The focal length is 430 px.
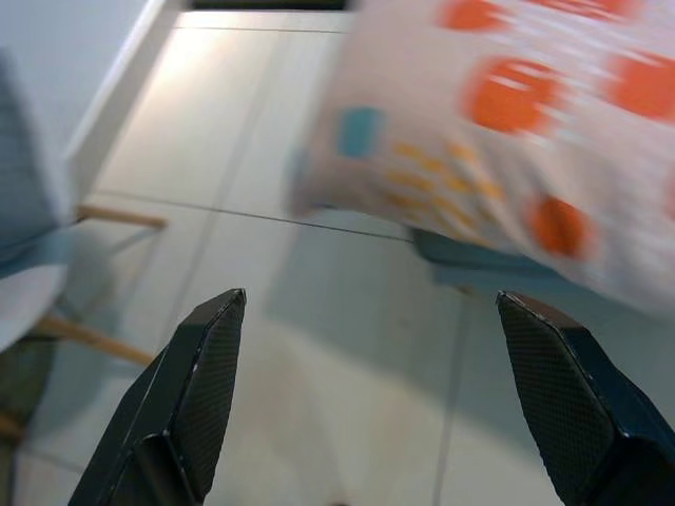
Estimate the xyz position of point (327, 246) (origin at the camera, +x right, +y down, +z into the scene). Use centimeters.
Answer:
(-2.0, -0.8, 88.9)

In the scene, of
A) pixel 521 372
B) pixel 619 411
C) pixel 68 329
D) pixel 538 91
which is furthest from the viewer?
pixel 68 329

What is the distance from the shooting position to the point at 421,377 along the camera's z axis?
796 millimetres

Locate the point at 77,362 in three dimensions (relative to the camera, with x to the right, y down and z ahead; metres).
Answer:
(-0.547, 0.236, 0.901)

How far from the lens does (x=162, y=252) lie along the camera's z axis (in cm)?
93.5

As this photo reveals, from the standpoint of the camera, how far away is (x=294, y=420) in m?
0.803

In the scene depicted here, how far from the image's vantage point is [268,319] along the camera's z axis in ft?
2.806

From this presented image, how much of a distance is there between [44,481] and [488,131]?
981 millimetres

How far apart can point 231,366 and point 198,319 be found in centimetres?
1.4

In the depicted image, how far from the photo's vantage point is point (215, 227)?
0.944 m

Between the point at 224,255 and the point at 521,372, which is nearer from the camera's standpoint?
the point at 521,372

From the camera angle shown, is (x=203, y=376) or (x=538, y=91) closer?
(x=203, y=376)

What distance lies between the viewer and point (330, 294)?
85.6 cm

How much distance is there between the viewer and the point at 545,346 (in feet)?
0.288

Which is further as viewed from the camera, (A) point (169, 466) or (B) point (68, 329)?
(B) point (68, 329)

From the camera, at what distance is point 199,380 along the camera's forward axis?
0.078 m

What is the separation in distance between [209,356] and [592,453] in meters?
0.070

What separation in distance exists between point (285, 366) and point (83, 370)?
0.431 m

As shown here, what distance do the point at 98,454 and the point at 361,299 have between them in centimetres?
79.2

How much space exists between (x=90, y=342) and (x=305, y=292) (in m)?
0.405

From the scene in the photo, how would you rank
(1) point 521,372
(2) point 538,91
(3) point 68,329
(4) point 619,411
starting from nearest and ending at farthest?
1. (4) point 619,411
2. (1) point 521,372
3. (2) point 538,91
4. (3) point 68,329

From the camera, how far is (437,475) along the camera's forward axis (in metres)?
0.715

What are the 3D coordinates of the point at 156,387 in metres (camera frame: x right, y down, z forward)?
(-0.031, 0.024, 0.074)
